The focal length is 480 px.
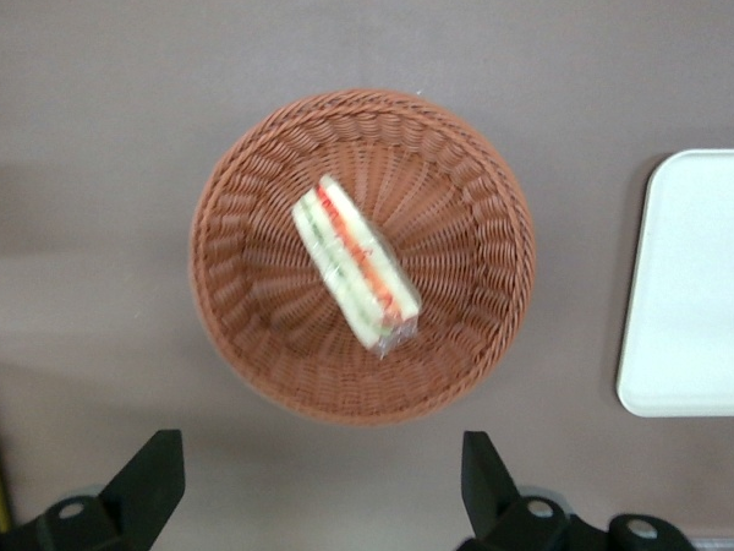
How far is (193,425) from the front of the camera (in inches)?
19.79

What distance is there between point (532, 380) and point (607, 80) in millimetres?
290

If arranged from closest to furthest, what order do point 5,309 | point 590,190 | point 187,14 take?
point 187,14
point 590,190
point 5,309

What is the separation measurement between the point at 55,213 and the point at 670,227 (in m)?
0.579

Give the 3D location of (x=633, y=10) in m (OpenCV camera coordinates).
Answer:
(0.222, -0.221, 0.402)

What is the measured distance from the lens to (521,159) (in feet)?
1.418

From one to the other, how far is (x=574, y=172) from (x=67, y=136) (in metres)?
0.460

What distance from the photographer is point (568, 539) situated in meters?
0.097

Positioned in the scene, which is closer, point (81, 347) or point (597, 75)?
point (597, 75)

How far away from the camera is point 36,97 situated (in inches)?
16.41

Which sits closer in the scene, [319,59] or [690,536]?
[319,59]

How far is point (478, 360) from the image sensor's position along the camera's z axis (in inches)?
16.88

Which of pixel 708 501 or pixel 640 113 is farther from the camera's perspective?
pixel 708 501

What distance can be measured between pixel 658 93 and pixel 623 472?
390 millimetres

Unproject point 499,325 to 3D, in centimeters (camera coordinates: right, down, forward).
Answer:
(11.7, 4.4, 41.9)

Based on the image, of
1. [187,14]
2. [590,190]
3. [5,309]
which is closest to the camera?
[187,14]

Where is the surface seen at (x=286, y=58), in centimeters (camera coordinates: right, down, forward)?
(-6.9, -18.7, 41.0)

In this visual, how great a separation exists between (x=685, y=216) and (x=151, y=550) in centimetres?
67.7

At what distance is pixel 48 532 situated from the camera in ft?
0.312

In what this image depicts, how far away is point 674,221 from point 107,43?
0.533 m

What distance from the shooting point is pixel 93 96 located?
0.417 meters

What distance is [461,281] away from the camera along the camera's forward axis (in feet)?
1.472

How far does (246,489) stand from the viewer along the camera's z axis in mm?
524
